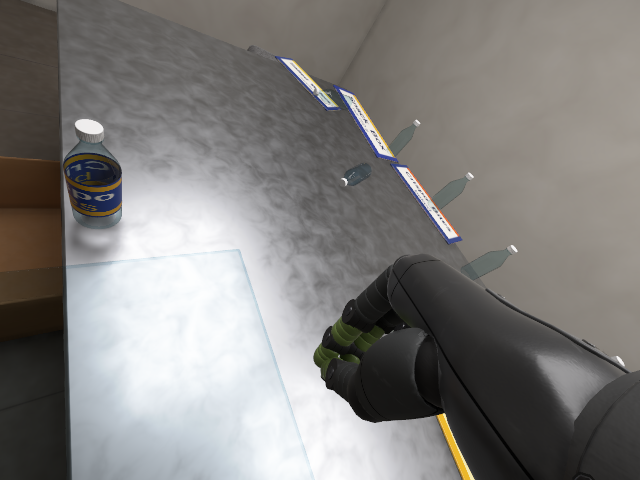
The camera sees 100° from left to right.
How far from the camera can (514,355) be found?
0.214 ft

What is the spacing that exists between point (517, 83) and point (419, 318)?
2.48 metres

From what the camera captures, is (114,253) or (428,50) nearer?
(114,253)

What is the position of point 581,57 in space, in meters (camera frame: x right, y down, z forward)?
(1.572, -1.097, 1.615)

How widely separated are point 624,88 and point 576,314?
1338 mm

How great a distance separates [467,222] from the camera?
2.19m

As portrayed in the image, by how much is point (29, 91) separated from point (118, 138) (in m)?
1.37

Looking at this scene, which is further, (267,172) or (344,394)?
(267,172)

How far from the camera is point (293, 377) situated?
0.54 metres

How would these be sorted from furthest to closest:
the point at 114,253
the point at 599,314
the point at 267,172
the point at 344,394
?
the point at 599,314 → the point at 267,172 → the point at 114,253 → the point at 344,394

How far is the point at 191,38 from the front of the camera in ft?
3.59

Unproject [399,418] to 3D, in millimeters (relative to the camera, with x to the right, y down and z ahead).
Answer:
(30, 66, 100)

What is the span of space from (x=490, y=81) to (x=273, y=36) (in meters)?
1.90

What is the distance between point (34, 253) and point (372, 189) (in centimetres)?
134.4

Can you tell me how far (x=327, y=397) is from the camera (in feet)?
1.82

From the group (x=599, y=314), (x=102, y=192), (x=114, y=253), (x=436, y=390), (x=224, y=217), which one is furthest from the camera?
(x=599, y=314)

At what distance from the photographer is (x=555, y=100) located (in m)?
1.72

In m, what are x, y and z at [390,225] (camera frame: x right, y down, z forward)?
(0.277, -0.057, 1.057)

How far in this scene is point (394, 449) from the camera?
0.56 m

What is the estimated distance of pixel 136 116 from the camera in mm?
719

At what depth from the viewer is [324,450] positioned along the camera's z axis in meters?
0.50

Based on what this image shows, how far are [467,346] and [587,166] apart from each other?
2268 mm

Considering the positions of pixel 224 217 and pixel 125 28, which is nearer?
pixel 224 217
